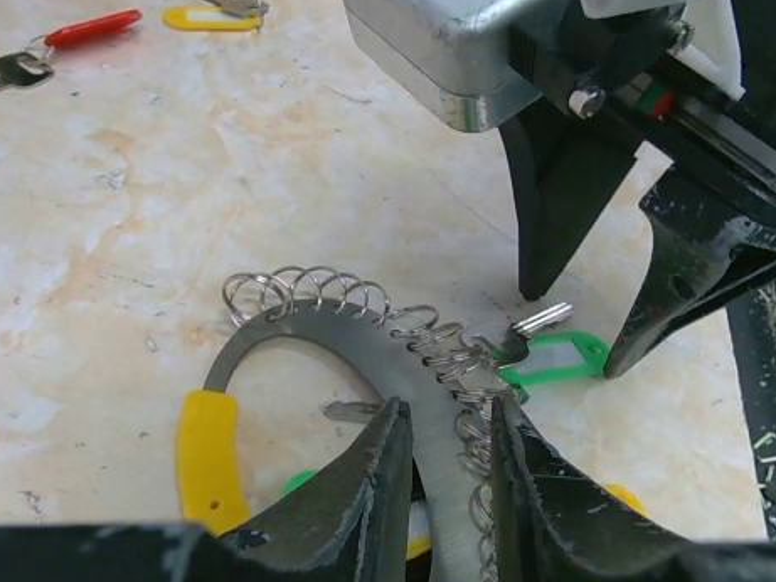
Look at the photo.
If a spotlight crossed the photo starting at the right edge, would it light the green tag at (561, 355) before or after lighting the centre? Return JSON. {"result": "before"}
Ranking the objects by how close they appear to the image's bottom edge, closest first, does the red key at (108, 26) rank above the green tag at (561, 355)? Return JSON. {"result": "no"}
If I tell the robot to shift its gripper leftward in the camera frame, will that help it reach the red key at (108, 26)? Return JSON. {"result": "yes"}
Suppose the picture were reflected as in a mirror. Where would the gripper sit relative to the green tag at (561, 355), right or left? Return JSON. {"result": "right"}
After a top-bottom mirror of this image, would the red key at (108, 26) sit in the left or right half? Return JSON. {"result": "left"}
